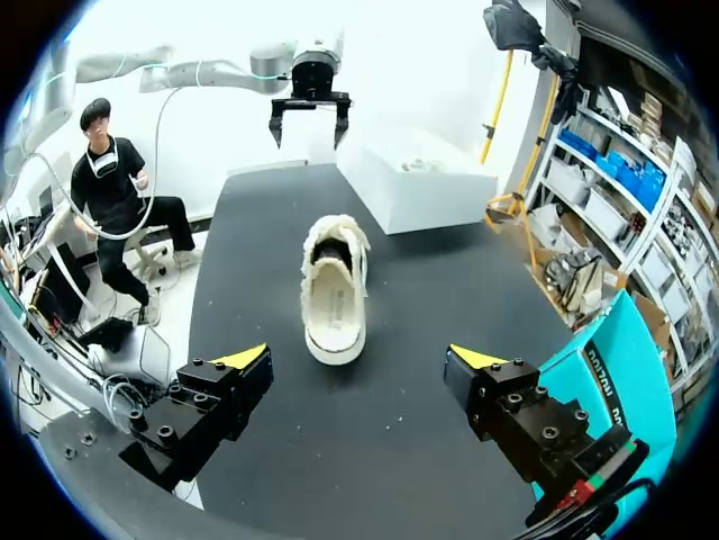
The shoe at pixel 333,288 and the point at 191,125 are 58.3 in apart.
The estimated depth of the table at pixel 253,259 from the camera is 15.8 in.
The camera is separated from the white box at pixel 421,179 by 16.2 in.
